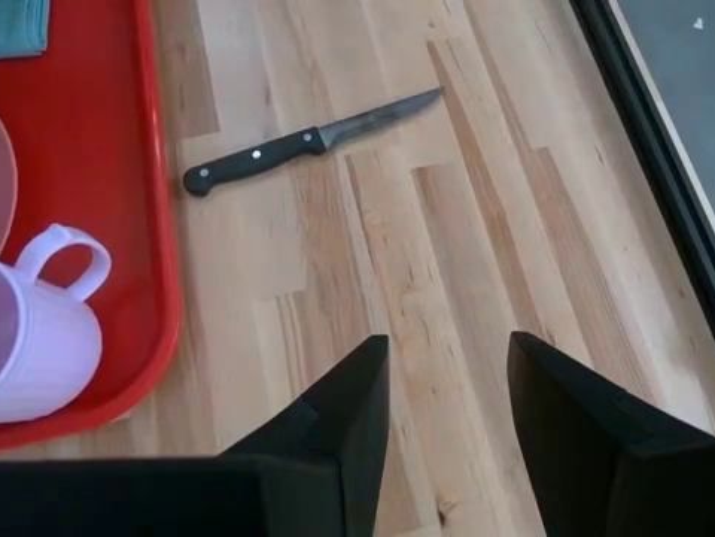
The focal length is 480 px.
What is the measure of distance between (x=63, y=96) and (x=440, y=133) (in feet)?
0.951

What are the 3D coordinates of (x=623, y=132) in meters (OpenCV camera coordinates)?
(0.218, -0.112, 0.379)

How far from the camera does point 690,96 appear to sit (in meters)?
1.393

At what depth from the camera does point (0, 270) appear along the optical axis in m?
0.252

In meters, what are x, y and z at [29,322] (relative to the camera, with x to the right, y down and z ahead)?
(-0.161, 0.027, 0.251)

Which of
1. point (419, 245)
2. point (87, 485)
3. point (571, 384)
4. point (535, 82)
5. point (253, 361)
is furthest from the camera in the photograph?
point (535, 82)

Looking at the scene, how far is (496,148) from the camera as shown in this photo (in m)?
0.376

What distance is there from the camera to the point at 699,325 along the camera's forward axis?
332 millimetres

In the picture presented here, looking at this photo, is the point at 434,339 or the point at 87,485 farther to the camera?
the point at 434,339

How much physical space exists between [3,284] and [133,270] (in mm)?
92

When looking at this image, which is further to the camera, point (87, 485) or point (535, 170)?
point (535, 170)

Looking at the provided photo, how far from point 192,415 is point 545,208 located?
290mm

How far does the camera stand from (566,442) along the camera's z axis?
71 millimetres

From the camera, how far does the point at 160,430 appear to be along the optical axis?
1.046 feet

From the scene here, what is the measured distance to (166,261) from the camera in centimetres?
33.1

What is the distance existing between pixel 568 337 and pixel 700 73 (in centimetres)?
157.0

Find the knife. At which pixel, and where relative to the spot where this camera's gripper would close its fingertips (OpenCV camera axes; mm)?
(306, 145), offset (-58, -111, 259)

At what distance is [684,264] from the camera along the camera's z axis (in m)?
0.344
